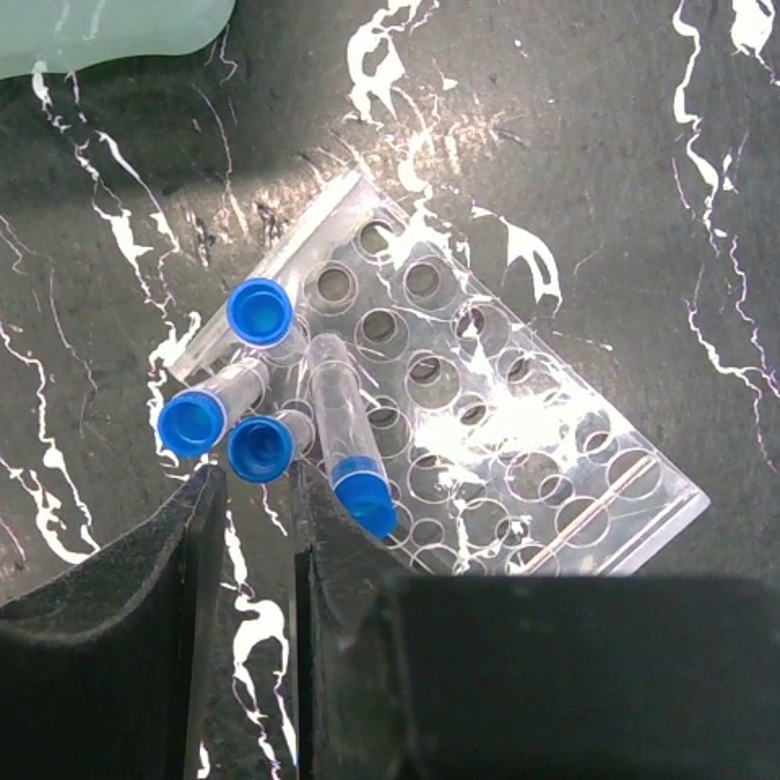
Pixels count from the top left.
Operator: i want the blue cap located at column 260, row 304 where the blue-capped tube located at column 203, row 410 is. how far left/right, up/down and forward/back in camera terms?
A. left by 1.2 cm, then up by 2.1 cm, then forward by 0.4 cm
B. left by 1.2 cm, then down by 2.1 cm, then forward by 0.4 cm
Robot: B
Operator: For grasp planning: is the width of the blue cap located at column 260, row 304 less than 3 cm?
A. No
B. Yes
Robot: B
